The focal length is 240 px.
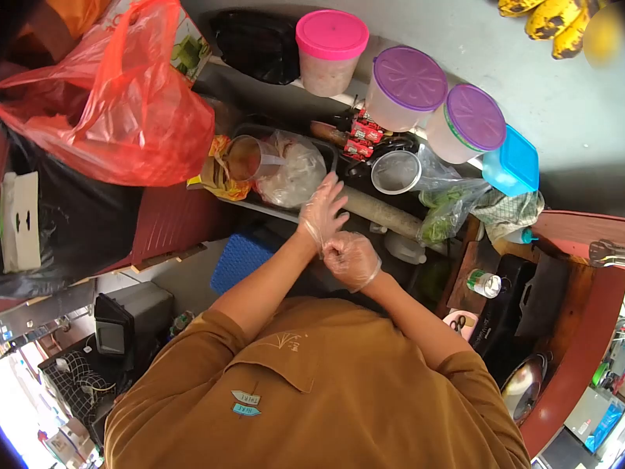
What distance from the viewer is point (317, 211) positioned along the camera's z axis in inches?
16.90

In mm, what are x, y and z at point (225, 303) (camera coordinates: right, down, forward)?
(-155, 120, 393)

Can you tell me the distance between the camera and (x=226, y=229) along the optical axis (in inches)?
44.85

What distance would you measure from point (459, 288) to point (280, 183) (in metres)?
0.688

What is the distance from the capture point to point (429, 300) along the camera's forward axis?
1213 mm

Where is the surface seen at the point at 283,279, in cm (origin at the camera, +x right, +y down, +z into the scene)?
(-5.2, 7.8, 41.6)

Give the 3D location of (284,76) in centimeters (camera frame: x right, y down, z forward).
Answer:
(-6.2, -33.6, 42.8)

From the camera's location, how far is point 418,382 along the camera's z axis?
221 mm

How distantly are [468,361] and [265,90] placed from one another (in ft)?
3.349

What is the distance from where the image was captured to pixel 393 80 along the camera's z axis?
33.7 cm

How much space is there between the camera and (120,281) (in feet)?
4.881

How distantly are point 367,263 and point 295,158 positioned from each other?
1.589ft

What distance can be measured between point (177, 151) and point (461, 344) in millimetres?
498

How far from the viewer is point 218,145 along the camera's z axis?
66.1cm

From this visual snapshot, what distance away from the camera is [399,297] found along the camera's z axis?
1.247ft

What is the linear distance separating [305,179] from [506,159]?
0.577 m

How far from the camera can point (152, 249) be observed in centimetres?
62.4

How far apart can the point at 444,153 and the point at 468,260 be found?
38.5 cm
